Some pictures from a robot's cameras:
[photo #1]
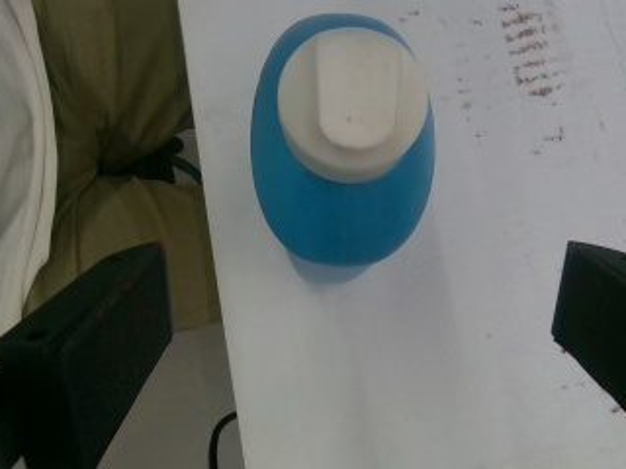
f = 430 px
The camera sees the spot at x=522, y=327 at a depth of twenty-seven centimetres.
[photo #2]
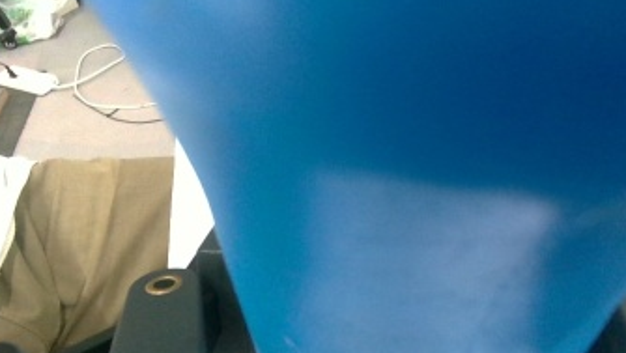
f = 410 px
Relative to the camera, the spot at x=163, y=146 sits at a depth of one hundred twenty-five centimetres.
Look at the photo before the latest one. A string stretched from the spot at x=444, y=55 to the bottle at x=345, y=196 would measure twenty-four centimetres.
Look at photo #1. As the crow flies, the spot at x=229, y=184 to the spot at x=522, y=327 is twenty-one centimetres.
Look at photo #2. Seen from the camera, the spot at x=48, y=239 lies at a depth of thirty-two centimetres.
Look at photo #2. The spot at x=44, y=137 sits one hundred thirty-two centimetres from the camera.
